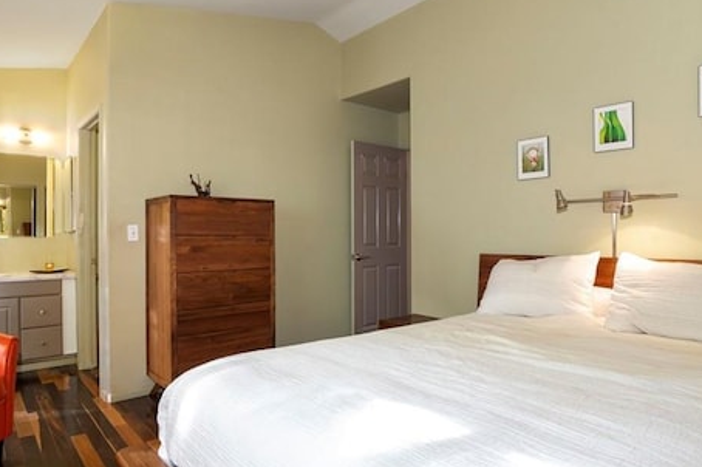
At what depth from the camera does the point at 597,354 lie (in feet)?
5.92

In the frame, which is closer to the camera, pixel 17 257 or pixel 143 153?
pixel 143 153

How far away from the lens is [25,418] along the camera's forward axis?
3063 millimetres

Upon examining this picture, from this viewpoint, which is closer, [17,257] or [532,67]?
[532,67]

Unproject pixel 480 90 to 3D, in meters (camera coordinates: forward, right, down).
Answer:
(3.41, 0.92, -1.02)

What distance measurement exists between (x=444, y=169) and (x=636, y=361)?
7.27 feet

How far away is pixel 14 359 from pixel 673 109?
11.8 feet

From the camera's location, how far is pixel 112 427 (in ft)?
9.68

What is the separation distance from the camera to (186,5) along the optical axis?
365 cm

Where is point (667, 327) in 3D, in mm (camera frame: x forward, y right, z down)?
(2053, 1358, 401)

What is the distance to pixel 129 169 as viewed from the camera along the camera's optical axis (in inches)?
136

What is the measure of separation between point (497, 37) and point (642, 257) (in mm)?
1742

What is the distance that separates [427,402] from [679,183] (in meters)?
2.00

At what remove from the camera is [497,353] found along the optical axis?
1.87 m

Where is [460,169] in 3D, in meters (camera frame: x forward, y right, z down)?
(3.57, 0.81, -0.48)

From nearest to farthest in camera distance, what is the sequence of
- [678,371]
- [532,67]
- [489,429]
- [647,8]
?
[489,429], [678,371], [647,8], [532,67]

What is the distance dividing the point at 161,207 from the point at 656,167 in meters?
3.01

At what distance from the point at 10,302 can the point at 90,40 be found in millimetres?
2224

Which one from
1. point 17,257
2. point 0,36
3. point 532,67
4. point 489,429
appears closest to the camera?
point 489,429

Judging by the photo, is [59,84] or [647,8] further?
[59,84]

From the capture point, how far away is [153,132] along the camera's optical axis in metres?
3.55

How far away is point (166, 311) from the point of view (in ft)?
10.5

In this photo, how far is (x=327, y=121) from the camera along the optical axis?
4.51 meters
